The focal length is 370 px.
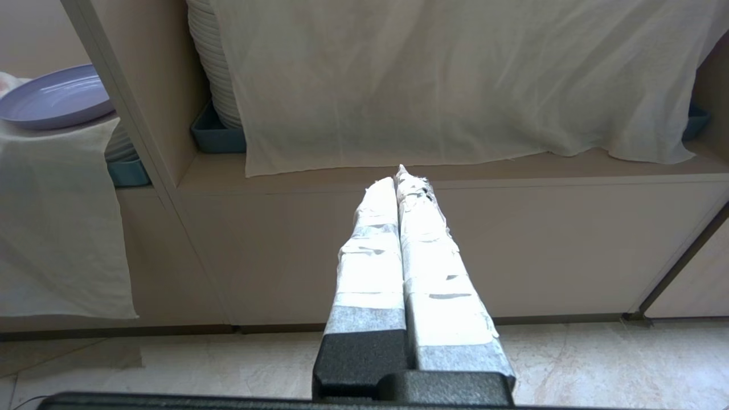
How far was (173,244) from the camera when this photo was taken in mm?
574

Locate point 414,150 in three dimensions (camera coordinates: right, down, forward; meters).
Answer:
(0.070, -0.084, 0.534)

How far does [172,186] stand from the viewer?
0.50m

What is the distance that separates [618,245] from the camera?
599mm

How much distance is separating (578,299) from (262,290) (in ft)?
1.94

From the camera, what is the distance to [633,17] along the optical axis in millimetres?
458

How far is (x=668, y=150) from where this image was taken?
0.52 metres

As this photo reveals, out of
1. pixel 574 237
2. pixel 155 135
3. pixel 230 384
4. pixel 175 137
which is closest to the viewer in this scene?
pixel 155 135

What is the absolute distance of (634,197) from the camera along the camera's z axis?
534 millimetres

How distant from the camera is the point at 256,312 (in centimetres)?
70.2

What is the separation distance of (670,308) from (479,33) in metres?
0.67

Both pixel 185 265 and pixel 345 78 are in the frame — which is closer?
pixel 345 78

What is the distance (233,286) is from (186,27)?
420 mm

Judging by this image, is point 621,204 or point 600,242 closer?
point 621,204

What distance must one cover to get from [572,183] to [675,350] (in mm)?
491

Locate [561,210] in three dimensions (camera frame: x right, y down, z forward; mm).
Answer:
(291, 4, 544)

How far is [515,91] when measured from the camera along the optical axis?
502mm
